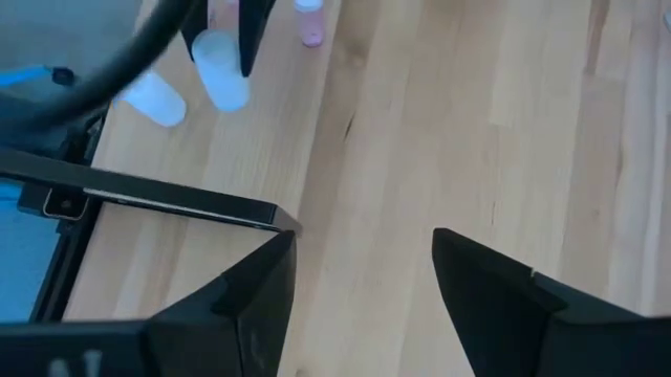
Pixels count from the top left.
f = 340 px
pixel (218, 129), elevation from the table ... 4.6 centimeters
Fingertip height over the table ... 23.8 centimeters
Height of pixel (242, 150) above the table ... 4.6 centimeters
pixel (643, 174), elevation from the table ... 0.0 centimeters
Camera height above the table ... 34.8 centimeters
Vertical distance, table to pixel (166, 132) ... 4.6 centimeters
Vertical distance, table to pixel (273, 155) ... 4.5 centimeters
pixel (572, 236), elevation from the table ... 0.0 centimeters
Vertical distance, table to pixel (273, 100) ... 4.6 centimeters
